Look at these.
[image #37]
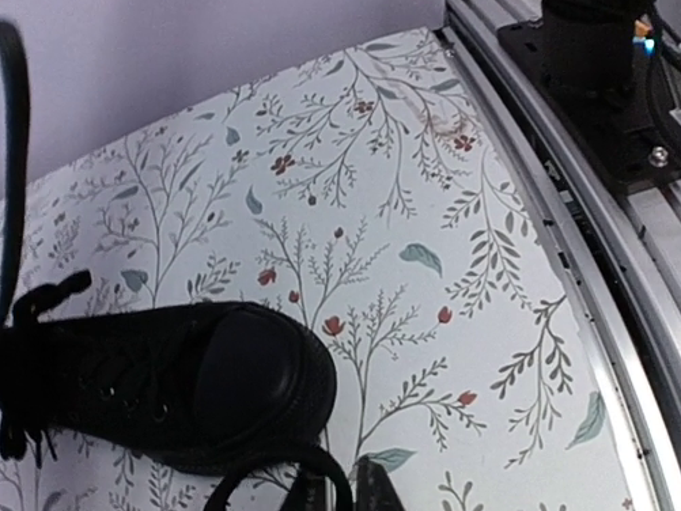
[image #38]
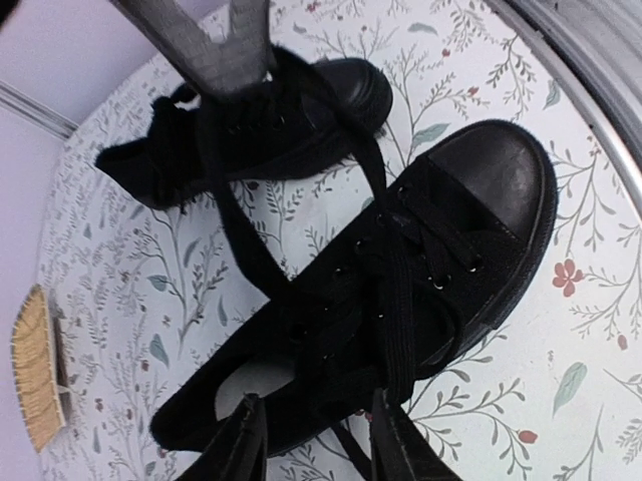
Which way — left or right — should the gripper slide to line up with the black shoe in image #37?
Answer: Left.
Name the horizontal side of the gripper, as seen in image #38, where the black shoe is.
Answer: Right.
